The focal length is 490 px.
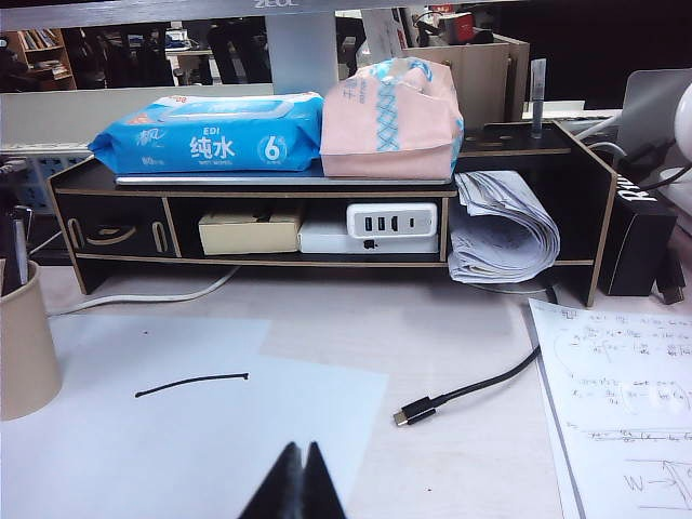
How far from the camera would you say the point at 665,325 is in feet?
1.315

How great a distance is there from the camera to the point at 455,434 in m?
0.311

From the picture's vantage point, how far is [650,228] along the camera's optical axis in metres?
0.411

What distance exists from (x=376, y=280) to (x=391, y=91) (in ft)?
0.596

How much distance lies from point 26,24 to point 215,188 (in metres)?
0.234

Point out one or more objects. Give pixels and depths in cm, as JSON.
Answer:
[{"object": "cup", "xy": [25, 342], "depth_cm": 32.5}, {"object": "white sheet", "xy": [196, 431], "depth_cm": 32.3}, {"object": "wooden desk shelf", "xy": [324, 196], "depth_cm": 41.2}]

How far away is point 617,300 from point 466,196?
0.175 m

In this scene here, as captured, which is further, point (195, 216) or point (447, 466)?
point (195, 216)

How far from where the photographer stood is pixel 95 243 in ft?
1.394

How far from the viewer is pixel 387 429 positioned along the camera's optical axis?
1.041ft

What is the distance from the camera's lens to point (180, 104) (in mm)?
489

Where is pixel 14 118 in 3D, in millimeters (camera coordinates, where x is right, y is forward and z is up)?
(-462, 673, 191)

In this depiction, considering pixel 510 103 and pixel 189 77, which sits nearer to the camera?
pixel 510 103

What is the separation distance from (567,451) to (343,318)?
0.204 meters

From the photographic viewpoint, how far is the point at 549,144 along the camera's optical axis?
0.488 meters

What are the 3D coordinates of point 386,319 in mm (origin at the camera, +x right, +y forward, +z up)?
(30, 429, -54)

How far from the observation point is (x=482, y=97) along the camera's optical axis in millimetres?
576

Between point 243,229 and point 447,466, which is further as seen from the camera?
point 243,229
